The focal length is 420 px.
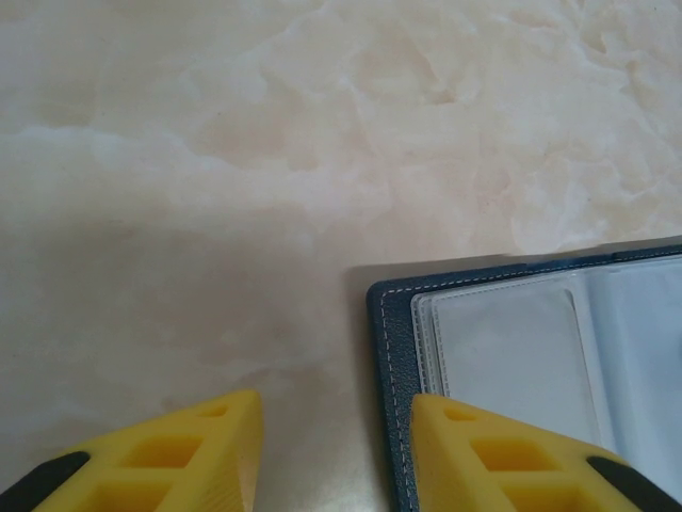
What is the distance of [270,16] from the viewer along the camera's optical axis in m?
0.12

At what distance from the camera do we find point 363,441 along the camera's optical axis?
114 millimetres

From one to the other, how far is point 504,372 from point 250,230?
8.4 centimetres

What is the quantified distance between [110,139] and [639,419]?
18.2 centimetres

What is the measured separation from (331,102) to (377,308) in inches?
2.46

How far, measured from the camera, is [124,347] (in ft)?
0.32

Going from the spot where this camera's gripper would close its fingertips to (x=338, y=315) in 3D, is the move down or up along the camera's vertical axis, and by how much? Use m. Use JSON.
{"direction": "up", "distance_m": 0.019}

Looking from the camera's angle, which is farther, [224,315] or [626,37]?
[626,37]

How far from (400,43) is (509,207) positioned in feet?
0.22

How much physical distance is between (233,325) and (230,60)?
0.07 meters

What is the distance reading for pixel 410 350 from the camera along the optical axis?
11.5 cm

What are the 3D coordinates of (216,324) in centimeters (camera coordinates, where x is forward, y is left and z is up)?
(10.5, 2.9, -1.6)

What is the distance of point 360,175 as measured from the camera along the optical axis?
125mm

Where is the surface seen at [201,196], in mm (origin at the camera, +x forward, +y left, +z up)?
(108, 34, 16)

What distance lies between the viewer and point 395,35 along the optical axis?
0.450ft

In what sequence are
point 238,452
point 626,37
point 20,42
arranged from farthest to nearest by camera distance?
point 626,37 > point 20,42 > point 238,452

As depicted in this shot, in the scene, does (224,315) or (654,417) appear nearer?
(224,315)

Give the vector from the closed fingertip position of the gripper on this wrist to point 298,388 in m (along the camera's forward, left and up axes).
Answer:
(0.016, 0.010, 0.000)

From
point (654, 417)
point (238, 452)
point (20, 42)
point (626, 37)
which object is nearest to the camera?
point (238, 452)

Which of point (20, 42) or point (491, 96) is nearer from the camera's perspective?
point (20, 42)

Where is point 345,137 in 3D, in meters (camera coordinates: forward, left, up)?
(0.125, -0.004, 0.037)

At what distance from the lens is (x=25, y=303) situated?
0.09 metres

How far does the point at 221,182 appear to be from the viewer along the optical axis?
11.1 cm

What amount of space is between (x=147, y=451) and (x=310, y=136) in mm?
89

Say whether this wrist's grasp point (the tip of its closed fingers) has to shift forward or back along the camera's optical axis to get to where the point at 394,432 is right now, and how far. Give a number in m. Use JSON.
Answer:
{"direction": "forward", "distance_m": 0.018}

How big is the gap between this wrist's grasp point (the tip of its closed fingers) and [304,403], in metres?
0.02

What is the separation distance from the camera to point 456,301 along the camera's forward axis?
0.391ft
